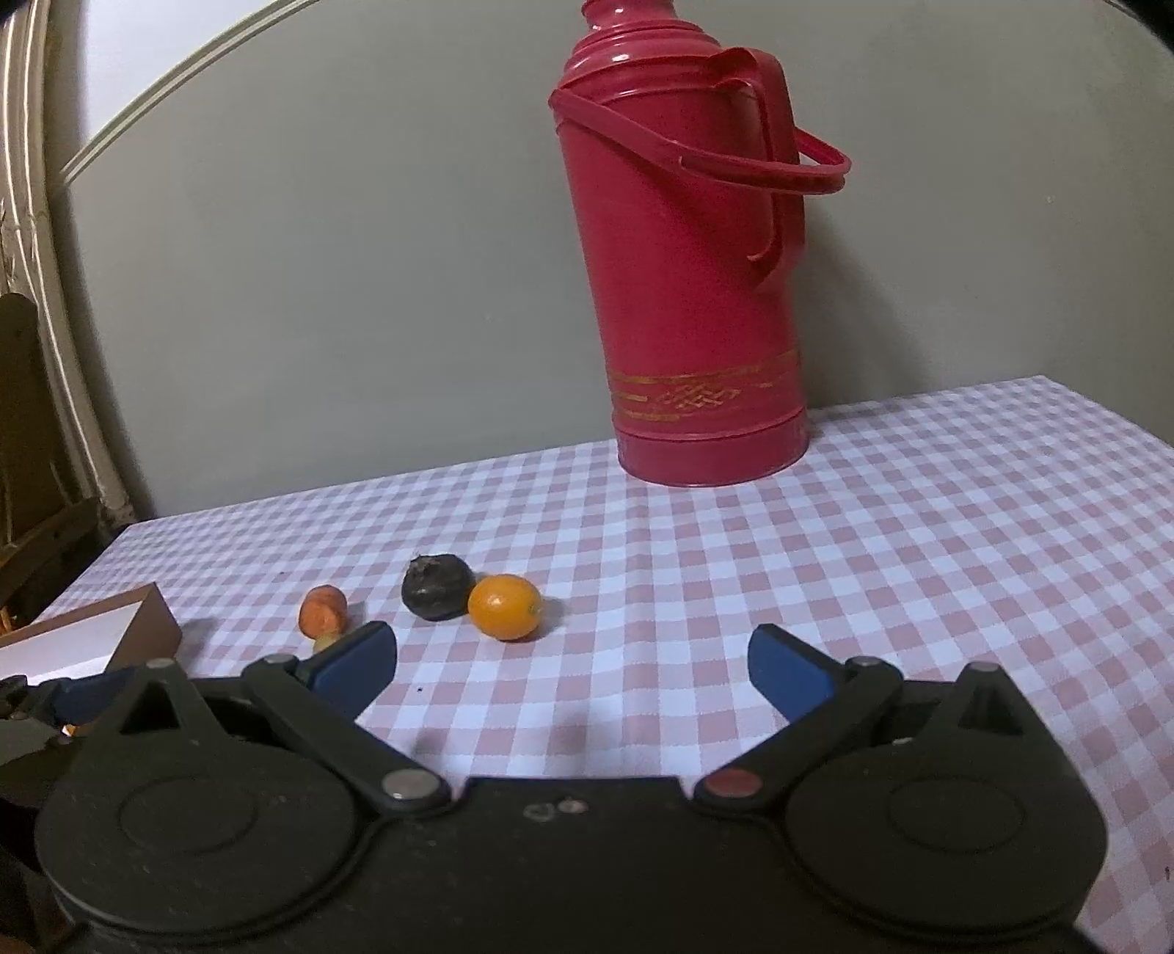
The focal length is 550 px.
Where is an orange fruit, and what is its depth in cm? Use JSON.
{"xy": [505, 607], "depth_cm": 25.1}
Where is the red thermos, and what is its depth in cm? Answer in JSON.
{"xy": [690, 294], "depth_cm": 31.6}
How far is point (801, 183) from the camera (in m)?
0.246
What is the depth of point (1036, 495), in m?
0.253
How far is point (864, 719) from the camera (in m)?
0.068
